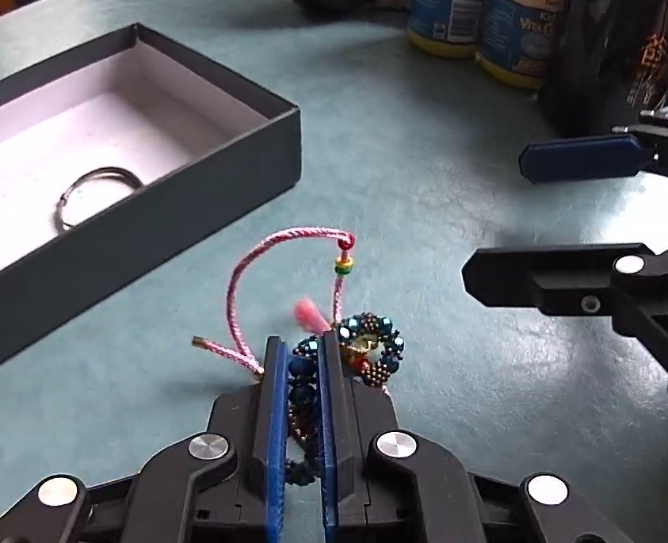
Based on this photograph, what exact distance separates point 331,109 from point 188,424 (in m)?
0.199

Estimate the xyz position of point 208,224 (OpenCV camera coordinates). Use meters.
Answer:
(-0.054, -0.020, 0.202)

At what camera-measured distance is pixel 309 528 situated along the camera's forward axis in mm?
132

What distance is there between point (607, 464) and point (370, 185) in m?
0.163

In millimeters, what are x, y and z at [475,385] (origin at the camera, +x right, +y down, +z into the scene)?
(50, 41, 165)

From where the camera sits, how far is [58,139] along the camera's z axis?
25.2 centimetres

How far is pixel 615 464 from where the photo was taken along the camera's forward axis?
14.3 centimetres

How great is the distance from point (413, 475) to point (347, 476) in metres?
0.011

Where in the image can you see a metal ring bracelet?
(99,193)

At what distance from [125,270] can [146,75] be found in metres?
0.181

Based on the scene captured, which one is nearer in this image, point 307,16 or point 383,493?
point 383,493

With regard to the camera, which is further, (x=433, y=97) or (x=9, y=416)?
(x=433, y=97)

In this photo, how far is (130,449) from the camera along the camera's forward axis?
14.4cm

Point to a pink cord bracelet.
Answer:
(261, 264)

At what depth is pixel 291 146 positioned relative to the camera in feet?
0.689

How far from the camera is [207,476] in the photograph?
0.242 ft

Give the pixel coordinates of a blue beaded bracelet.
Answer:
(368, 347)

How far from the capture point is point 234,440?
8.7 cm

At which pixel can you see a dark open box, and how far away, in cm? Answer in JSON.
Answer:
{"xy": [218, 177], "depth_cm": 18.8}

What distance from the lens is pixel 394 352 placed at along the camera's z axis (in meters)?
0.153
